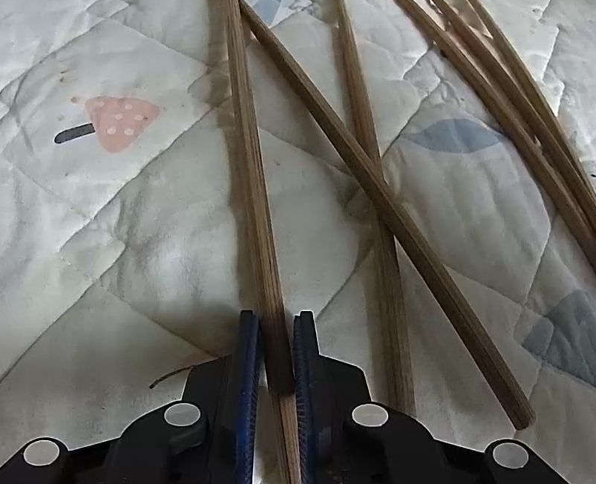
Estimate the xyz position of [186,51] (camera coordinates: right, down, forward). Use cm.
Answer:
(-4.6, -7.9, 17.4)

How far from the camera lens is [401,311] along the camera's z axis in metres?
0.14

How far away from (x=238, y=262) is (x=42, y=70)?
116 mm

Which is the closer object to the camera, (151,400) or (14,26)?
(151,400)

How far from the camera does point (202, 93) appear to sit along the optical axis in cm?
16.5

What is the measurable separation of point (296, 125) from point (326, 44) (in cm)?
5.5

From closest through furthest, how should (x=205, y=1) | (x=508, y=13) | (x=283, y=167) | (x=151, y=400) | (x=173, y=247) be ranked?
(x=151, y=400)
(x=173, y=247)
(x=283, y=167)
(x=205, y=1)
(x=508, y=13)

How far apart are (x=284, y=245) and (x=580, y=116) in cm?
18.9

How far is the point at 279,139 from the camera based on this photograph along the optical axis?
16.2 centimetres

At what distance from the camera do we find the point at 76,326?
117 millimetres

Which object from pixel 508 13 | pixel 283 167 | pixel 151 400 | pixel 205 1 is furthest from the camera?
pixel 508 13

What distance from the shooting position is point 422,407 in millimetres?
127

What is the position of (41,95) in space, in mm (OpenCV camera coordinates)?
(-99, -55, 149)

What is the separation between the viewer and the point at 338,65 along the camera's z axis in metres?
0.19

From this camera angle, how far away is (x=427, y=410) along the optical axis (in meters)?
0.13

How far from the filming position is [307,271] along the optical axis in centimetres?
14.1

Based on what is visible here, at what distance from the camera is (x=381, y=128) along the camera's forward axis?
175mm

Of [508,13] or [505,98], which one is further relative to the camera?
[508,13]

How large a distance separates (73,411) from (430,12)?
0.25 m

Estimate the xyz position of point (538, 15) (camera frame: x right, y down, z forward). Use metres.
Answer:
(0.173, -0.157, 0.263)

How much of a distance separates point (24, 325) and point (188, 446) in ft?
0.23

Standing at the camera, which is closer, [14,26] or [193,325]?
[193,325]

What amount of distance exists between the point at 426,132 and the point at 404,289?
2.80 inches
